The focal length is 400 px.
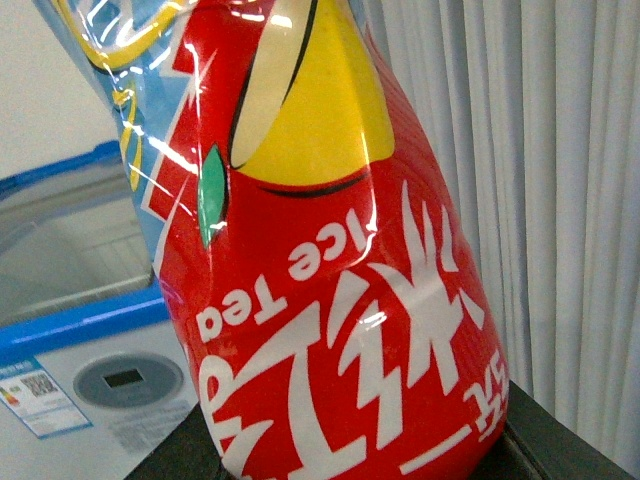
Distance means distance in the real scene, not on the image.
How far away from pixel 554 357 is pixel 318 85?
1.864ft

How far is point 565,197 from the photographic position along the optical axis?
403mm

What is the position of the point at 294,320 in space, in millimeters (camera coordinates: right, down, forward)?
(-4, 12, 61)

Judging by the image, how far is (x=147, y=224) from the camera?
67mm

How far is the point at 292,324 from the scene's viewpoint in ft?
0.20

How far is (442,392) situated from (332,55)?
0.05 metres

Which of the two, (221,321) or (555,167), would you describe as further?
(555,167)

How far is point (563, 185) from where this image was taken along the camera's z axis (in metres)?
0.40

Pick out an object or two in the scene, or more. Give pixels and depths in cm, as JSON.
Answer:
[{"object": "red Ice Tea bottle", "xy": [330, 301], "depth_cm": 6.0}]

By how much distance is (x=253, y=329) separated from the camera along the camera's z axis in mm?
61

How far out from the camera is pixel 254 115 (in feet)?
0.20

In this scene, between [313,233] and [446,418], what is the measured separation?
35 millimetres

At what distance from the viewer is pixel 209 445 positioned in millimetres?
62

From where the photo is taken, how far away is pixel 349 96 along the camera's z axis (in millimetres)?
60

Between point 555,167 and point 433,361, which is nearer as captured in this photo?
point 433,361

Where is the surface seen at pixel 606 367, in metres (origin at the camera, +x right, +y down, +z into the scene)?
(0.321, 0.138, 0.441)
